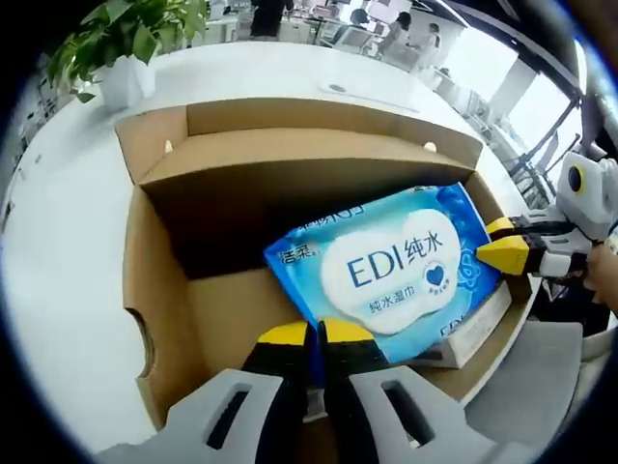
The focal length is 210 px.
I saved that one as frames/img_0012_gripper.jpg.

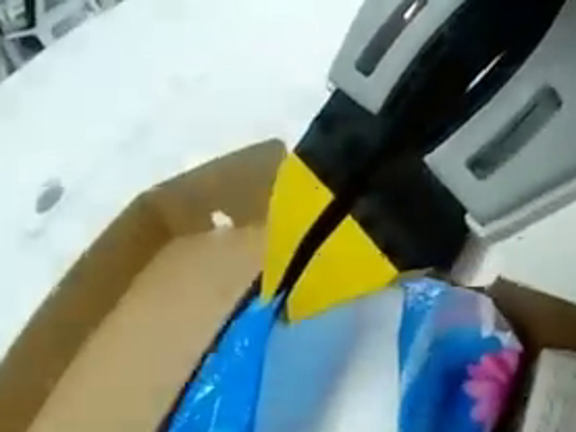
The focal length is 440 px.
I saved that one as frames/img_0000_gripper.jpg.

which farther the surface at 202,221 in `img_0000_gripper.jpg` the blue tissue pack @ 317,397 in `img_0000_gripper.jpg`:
the surface at 202,221 in `img_0000_gripper.jpg`
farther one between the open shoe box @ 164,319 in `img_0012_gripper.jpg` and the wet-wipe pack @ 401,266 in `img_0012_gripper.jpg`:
the wet-wipe pack
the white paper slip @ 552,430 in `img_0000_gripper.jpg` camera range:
13.1 cm
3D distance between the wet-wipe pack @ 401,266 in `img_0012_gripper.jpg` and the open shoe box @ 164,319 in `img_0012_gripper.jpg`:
14.3 cm
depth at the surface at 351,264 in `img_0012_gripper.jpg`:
12.2 cm
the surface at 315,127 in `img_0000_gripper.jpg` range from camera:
12.1 cm
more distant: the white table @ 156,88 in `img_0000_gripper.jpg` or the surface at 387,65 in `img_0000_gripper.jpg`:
the white table @ 156,88 in `img_0000_gripper.jpg`
